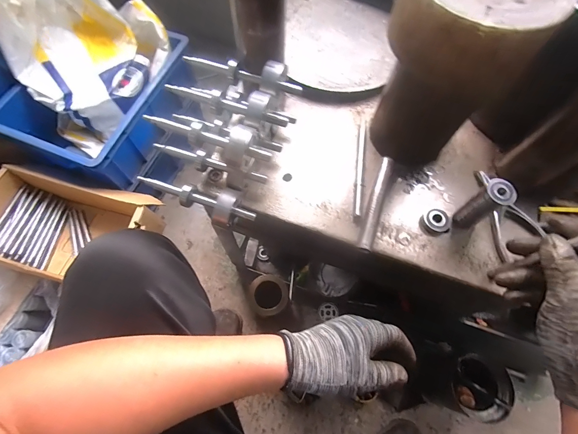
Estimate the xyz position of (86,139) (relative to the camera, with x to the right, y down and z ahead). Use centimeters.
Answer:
(-47.1, -18.1, 72.5)

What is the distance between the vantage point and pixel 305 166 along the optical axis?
18.03 inches

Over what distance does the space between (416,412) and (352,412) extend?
15.0 cm

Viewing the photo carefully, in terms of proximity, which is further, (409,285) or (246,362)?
(409,285)

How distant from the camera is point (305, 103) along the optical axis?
48.7 centimetres

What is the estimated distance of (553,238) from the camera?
28.9cm

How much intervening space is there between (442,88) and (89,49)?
0.762m

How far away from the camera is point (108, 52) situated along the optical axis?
2.362 feet

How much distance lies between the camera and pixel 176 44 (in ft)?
2.469

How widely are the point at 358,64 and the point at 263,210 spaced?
0.290 metres

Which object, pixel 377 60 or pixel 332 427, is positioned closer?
pixel 377 60

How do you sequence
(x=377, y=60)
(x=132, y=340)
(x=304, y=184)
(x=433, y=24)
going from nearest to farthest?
(x=433, y=24), (x=132, y=340), (x=304, y=184), (x=377, y=60)

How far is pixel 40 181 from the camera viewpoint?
735 millimetres

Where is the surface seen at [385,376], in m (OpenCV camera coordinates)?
(0.101, 0.167, 0.326)

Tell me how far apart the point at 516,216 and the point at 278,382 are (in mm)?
383

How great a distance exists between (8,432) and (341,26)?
25.69 inches

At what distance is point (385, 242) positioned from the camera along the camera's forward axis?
1.344ft

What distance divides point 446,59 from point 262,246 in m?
0.627

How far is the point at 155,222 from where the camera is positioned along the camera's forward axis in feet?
2.252

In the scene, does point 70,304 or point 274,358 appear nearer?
point 274,358

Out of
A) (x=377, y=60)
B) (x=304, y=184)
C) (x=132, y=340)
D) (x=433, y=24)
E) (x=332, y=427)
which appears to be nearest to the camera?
(x=433, y=24)

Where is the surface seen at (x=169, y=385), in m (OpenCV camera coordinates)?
(-0.109, 0.153, 0.282)

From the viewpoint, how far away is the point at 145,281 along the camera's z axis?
33.6 centimetres
